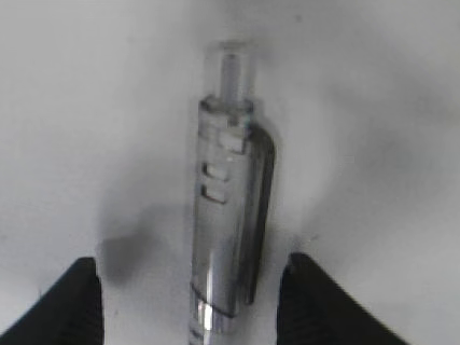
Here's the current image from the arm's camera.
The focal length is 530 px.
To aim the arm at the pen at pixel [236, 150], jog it 10 millimetres right and 32 millimetres up.
